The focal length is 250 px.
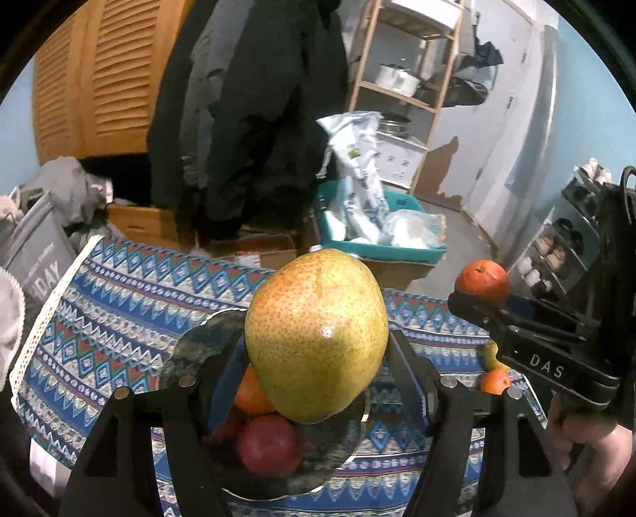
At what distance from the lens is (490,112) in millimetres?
1164

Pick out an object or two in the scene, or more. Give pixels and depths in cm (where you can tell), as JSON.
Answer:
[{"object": "dark glass plate", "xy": [191, 350]}, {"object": "blue patterned cloth", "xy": [119, 302], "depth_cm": 30.6}, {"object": "large yellow pear", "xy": [316, 338], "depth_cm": 8.8}, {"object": "dark red fruit", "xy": [268, 444], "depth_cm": 19.1}]

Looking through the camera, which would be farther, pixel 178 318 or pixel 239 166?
pixel 239 166

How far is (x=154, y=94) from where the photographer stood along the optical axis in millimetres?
414

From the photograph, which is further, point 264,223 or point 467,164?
point 467,164

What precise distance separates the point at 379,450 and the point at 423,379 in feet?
0.787

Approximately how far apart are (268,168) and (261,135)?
132mm

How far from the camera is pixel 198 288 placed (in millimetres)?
363

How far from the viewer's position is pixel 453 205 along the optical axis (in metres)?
1.774

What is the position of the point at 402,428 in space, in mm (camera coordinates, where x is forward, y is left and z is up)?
(257, -113, -212)

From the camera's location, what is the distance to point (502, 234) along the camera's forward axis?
4.701 feet

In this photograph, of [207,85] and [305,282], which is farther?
[207,85]

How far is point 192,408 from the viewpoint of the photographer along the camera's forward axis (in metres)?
0.064

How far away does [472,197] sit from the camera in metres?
1.663

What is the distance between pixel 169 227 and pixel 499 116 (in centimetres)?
217.8

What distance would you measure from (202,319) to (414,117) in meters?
1.063

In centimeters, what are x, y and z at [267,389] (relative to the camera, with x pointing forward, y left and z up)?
(9.5, 2.1, -5.2)

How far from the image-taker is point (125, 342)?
0.273 metres
